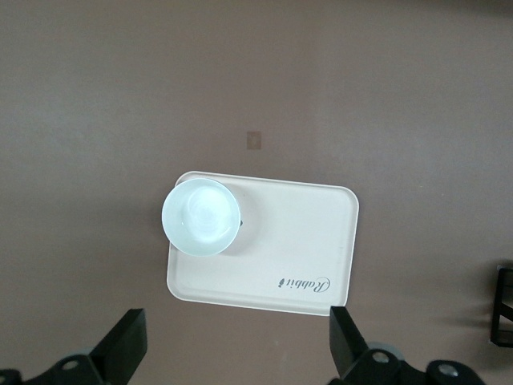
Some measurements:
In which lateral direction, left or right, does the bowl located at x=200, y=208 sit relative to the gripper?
left
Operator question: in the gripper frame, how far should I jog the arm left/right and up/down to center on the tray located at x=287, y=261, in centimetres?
right: 5.8 cm / down: 7.9 cm
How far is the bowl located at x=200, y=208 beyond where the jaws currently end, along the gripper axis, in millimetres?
343 mm
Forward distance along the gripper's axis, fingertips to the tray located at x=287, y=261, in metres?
0.356 m
